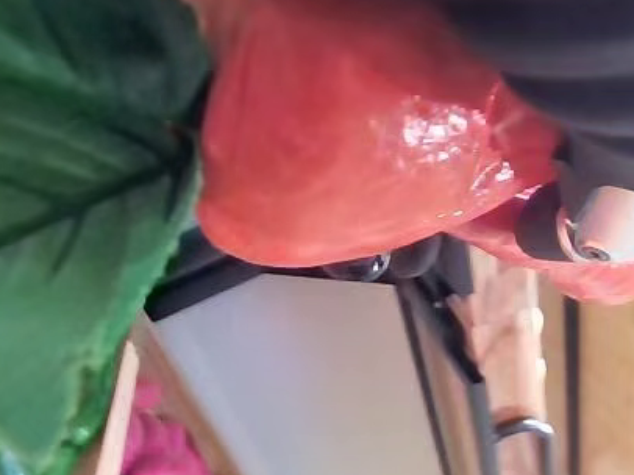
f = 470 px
(1) What distance separates point [130, 400] from point [406, 63], in cm? Tell me briefly.
Solution: About 49.1 cm, straight-line.
(2) If you measured from the camera, how much farther would point [505, 325] be than point [406, 63], in cm? Tell me briefly.
Solution: Roughly 38.2 cm farther from the camera.
(3) Judging from the image, how far is point [505, 325] from the carrot at [347, 133], in cm? Tell me briefly.
Solution: 42.9 cm or so.
(4) how far between point [356, 119] and point [417, 50]
Answer in cm. Tell me briefly.
Solution: About 1.3 cm apart.
